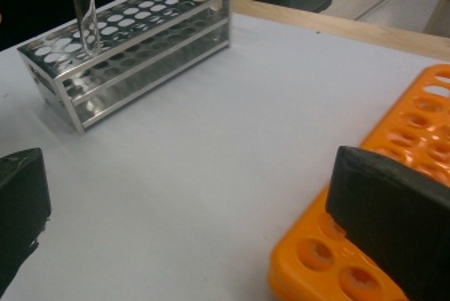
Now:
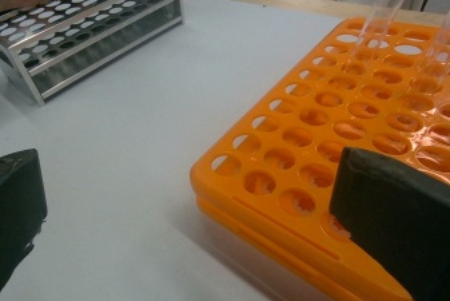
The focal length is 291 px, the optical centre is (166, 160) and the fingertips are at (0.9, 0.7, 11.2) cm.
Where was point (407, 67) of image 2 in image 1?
out of view
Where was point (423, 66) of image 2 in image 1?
out of view
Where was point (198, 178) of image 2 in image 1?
[283, 268]
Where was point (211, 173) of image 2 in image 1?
[298, 264]
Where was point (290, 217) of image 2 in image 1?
out of view
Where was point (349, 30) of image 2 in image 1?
[439, 79]
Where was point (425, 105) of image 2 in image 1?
out of view
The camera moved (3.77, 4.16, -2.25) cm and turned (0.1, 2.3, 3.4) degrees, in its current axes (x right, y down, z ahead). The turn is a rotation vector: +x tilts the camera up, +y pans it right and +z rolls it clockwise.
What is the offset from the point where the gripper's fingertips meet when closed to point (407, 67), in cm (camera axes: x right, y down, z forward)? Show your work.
Same point in image 1: out of view, so can't triangulate
Depth by eye ≈ 20.9 cm
Right of the camera ≈ 17.5 cm
Down from the camera ≈ -6.7 cm
From the fingertips = (right, down, depth) - fingertips = (17.5, -6.7, 20.9) - (0.9, 0.7, 11.2) = (16.6, -7.4, 9.7) cm
If I closed now, would that point be between the fingertips? no
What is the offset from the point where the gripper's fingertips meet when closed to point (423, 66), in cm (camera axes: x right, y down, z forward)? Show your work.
Same point in image 1: out of view, so can't triangulate
Depth by eye ≈ 20.6 cm
Right of the camera ≈ 18.4 cm
Down from the camera ≈ -6.7 cm
From the fingertips = (right, down, depth) - fingertips = (18.4, -6.7, 20.6) - (0.9, 0.7, 11.2) = (17.5, -7.4, 9.4) cm
If I closed now, would that point be between the fingertips? no
